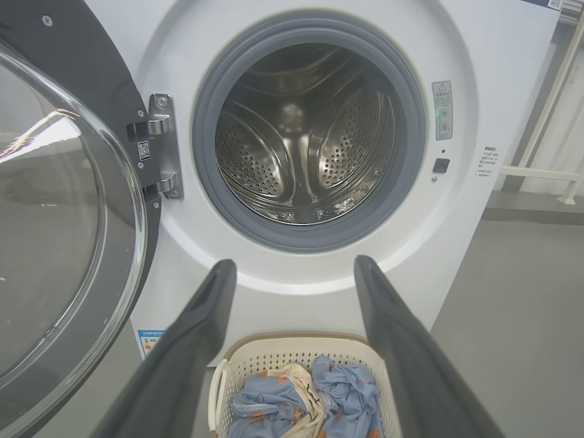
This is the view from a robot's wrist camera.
- distance from camera to the point at (437, 246)? Reply in plain English.
- It's about 19.8 inches away.
- Say the depth of the point at (19, 353). Reply in plain English.
- About 11.0 inches from the camera.
- In three-dimensional space, how far apart are the point at (297, 275) and the point at (19, 353)? Reply in plain English.
- Around 14.6 inches.
- Is the point at (297, 275) less than 10 inches away from where the picture was taken? True or false?
- False
- How far does the point at (417, 223) lie from the point of view of this shot? Reply in plain English.
- Estimated at 19.6 inches.
